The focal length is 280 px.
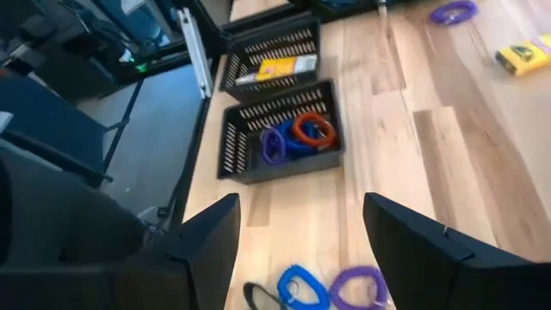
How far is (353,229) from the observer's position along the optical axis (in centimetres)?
30.1

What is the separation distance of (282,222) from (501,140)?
0.831ft

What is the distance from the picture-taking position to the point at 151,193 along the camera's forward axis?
65.24 inches

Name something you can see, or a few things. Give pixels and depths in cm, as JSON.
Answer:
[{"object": "yellow packet", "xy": [276, 64], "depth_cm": 45.7}]

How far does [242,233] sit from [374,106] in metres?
0.238

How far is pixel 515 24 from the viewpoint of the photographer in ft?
1.159

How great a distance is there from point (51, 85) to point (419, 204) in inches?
123.22

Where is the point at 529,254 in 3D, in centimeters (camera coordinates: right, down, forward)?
(21.4, 8.5, 23.7)

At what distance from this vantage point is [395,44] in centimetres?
41.0

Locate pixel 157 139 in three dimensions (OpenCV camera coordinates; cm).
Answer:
(-84.0, -10.6, 189.5)

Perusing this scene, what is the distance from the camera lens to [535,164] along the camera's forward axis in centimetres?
26.9

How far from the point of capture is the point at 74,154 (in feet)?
5.787

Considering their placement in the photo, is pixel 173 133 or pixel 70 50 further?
pixel 173 133

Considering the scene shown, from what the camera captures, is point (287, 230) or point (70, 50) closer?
point (287, 230)

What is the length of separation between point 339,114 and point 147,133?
1.958 metres

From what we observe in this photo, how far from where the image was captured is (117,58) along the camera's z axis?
0.607 m

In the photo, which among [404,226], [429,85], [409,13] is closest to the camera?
[404,226]

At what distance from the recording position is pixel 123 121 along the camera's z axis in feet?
7.142
